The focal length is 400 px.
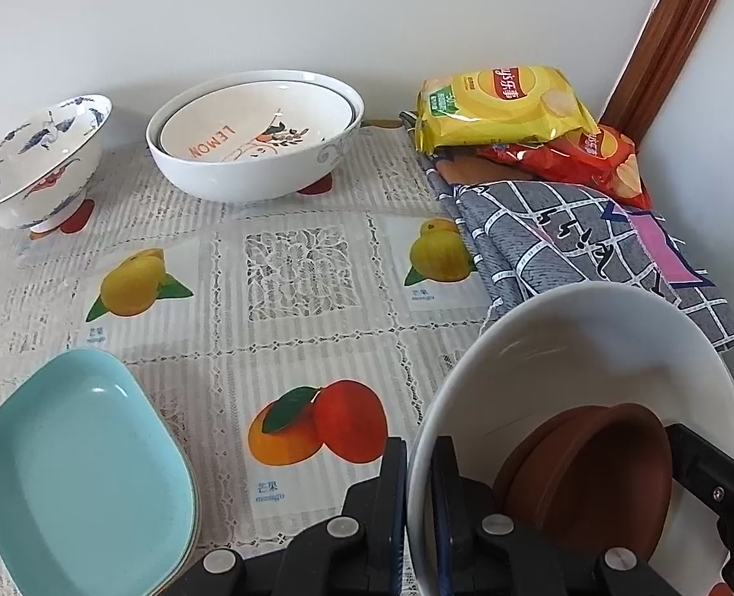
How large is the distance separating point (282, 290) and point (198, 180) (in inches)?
4.32

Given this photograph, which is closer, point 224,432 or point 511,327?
point 511,327

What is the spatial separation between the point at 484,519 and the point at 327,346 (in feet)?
0.644

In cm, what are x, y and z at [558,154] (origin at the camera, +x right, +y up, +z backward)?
(20.0, 16.2, -37.6)

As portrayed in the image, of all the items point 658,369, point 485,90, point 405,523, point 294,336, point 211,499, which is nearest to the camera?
point 405,523

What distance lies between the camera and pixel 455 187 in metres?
0.338

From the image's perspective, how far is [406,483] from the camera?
0.087 metres

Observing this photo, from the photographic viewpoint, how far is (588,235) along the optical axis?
307 millimetres

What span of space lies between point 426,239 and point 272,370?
0.163 meters

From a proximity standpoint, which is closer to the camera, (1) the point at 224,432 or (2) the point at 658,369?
(2) the point at 658,369

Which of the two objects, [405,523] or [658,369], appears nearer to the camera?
[405,523]

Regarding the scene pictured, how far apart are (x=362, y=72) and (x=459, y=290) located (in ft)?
1.002

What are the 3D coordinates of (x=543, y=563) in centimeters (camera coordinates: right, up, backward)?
(3.1, -4.8, -5.6)

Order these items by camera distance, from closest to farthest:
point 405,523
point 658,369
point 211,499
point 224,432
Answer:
point 405,523, point 658,369, point 211,499, point 224,432

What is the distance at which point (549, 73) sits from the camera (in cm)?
34.6

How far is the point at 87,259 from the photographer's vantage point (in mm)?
285

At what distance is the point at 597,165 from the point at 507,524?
1.355ft

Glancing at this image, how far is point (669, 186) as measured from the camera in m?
0.460

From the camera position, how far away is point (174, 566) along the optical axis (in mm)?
139

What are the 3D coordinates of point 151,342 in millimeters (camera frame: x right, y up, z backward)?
(-151, -26, -248)

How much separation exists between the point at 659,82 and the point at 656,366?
0.572 meters

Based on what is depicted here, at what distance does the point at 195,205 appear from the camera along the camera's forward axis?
13.13 inches

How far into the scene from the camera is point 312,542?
0.222 feet
